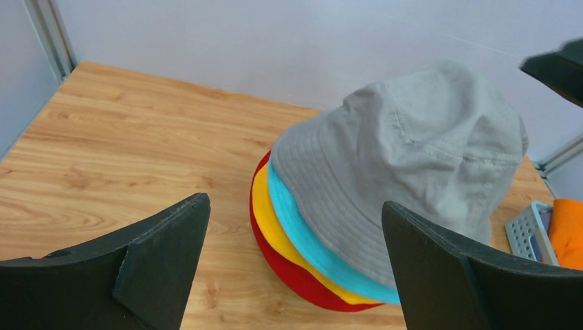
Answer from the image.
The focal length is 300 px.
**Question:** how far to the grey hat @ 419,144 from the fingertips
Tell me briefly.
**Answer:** Distance from the claw tips to the grey hat @ 419,144 is estimated at 115mm.

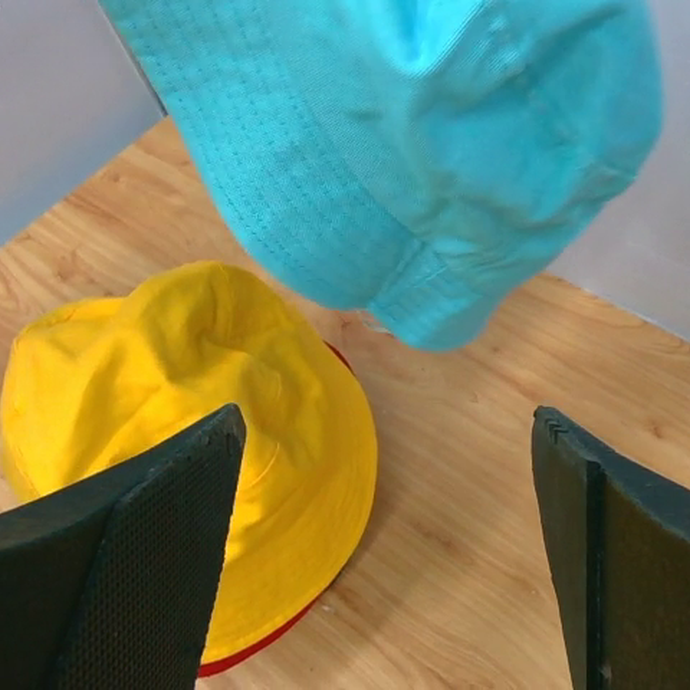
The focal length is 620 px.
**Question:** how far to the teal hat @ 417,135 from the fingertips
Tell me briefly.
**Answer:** Distance from the claw tips to the teal hat @ 417,135 is estimated at 86mm.

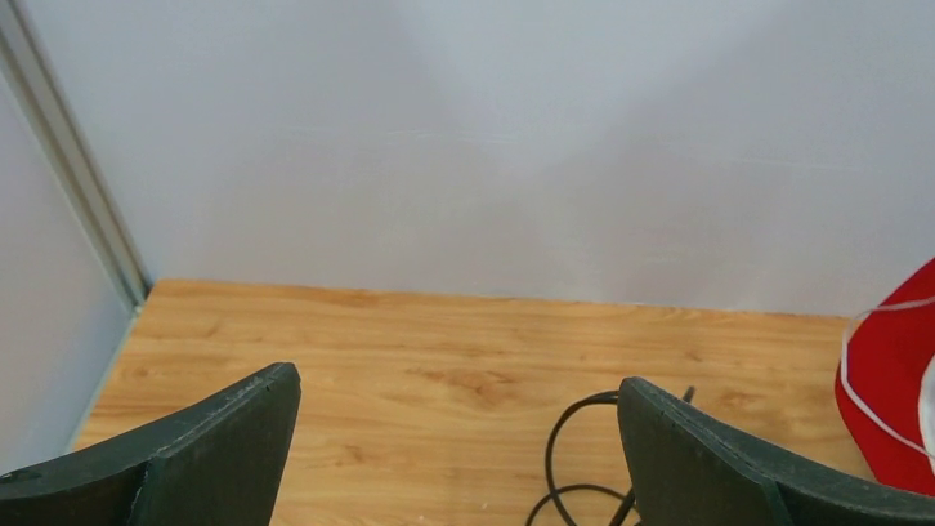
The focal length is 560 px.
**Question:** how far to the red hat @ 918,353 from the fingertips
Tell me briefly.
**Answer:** Distance from the claw tips to the red hat @ 918,353 is estimated at 407mm.

